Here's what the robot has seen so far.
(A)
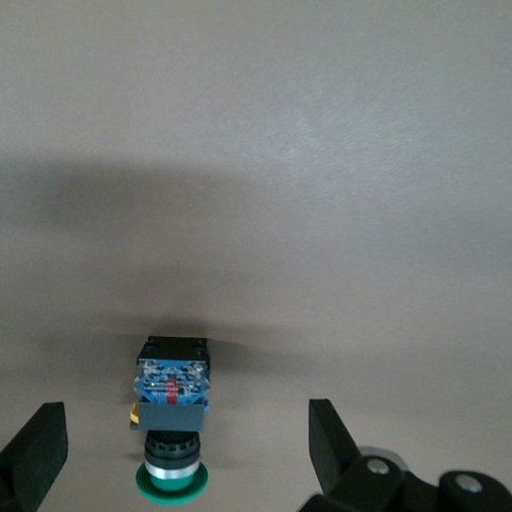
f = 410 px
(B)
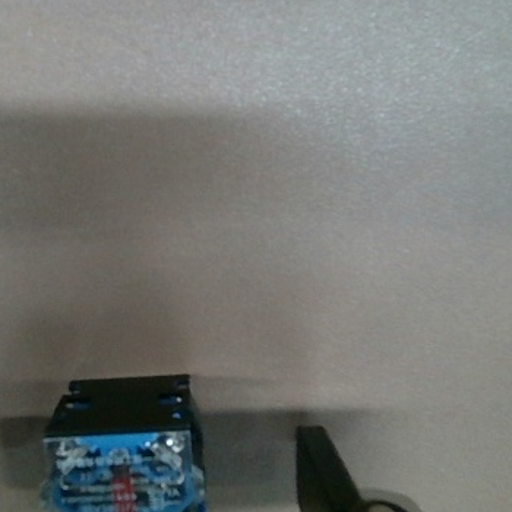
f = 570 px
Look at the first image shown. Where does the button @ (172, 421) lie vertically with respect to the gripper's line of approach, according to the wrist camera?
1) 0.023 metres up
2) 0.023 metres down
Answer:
2) 0.023 metres down
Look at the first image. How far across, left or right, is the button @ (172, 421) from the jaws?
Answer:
0.009 metres to the left
